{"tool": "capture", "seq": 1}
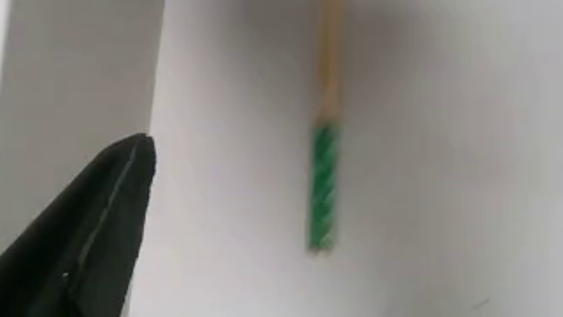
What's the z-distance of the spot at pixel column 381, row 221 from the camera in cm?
32.4 cm or so.
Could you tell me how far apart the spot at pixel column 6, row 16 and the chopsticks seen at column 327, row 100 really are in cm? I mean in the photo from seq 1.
Approximately 16.6 cm.
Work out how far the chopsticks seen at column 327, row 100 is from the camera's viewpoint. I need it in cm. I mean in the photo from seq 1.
Approximately 32.8 cm.
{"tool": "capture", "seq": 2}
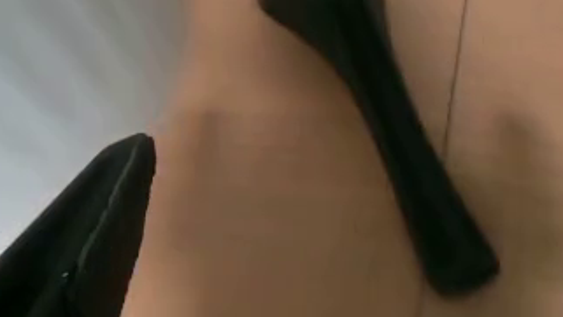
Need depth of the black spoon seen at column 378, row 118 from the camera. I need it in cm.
Maybe 15.2 cm.
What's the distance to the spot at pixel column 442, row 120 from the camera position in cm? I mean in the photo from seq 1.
I'd estimate 31.5 cm.
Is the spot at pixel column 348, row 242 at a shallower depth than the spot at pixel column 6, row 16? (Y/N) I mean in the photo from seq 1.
N
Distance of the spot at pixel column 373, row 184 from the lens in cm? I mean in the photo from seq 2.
Maybe 15.3 cm.
